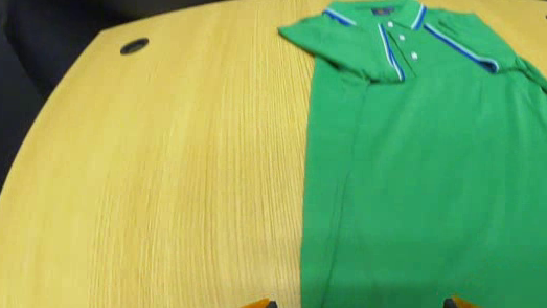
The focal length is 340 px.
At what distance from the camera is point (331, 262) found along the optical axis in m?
0.22

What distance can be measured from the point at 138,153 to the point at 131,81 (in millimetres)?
167

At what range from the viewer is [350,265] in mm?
214

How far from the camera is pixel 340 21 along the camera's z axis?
0.46m

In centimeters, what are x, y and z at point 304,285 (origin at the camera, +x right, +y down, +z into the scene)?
(1.7, 10.0, 21.1)

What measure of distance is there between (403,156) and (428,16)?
0.35 m

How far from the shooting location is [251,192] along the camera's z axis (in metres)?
0.28

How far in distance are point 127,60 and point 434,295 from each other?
537 mm

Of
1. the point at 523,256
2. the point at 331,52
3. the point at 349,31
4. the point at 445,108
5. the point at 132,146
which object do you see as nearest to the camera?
the point at 523,256

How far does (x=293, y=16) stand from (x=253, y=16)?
0.07 metres

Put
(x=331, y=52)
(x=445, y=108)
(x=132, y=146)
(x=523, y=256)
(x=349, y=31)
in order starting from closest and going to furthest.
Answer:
(x=523, y=256), (x=445, y=108), (x=132, y=146), (x=331, y=52), (x=349, y=31)

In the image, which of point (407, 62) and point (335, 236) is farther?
point (407, 62)

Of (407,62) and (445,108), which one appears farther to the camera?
(407,62)

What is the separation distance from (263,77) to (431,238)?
0.898ft

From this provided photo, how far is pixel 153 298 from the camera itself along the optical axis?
0.22 m

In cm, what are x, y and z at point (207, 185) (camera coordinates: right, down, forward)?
(-5.8, 3.0, 28.7)

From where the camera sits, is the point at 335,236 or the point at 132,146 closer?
the point at 335,236

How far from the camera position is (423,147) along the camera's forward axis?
0.900ft

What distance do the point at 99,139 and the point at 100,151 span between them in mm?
23

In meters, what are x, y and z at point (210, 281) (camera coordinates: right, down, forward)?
(-0.051, 0.102, 0.227)

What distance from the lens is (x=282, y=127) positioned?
321 millimetres

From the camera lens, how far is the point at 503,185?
9.07 inches

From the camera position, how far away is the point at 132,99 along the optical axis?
1.315ft
